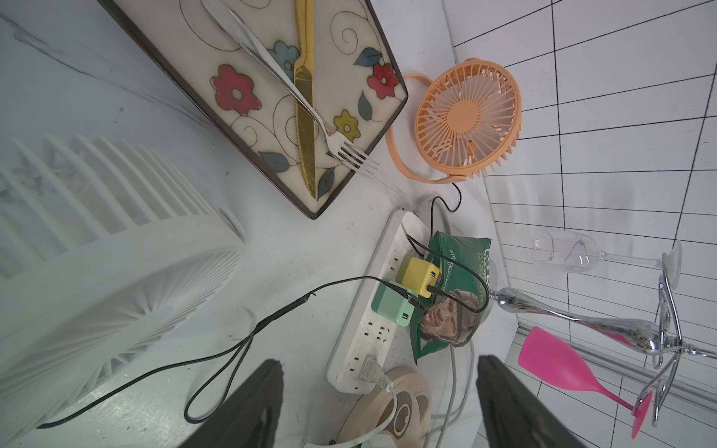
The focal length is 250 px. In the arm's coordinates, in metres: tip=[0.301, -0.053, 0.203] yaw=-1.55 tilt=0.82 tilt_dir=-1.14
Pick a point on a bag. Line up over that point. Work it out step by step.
Bag: pixel (466, 252)
Where the gripper would land: (218, 257)
Offset right in the image ≈ 0.308 m
Offset up in the image ≈ -0.041 m
Image right, in the arm's axes = (cos(yaw), sin(yaw)) = (cos(-1.55), sin(-1.55)) = (0.021, -1.000)
Image up, in the arm's axes = (-sin(yaw), cos(yaw)) = (1.000, 0.021)
Move = offset right × image right + offset up × image up = 0.308 × (0.021, -1.000) + (-0.041) × (1.000, 0.021) = (-0.035, -0.309) m
New position = tip + move = (0.301, -0.053) + (-0.035, -0.309) = (0.266, -0.362) m
Length of the move = √((-0.035)² + (-0.309)²) = 0.311 m
Lined up before the move (within 0.02 m)? 0.311 ≥ 0.02, so no
